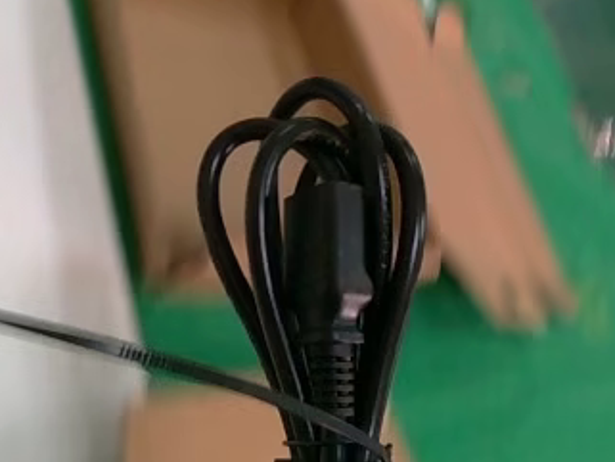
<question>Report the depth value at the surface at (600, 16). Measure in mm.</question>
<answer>approx. 3227 mm</answer>
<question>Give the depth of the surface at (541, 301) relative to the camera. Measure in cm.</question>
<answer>approx. 59.7 cm</answer>
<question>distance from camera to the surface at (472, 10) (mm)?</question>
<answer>approx. 769 mm</answer>
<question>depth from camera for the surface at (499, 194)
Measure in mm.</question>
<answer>approx. 636 mm</answer>
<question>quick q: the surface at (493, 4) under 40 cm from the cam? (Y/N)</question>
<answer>N</answer>
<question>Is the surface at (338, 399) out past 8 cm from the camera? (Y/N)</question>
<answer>Y</answer>
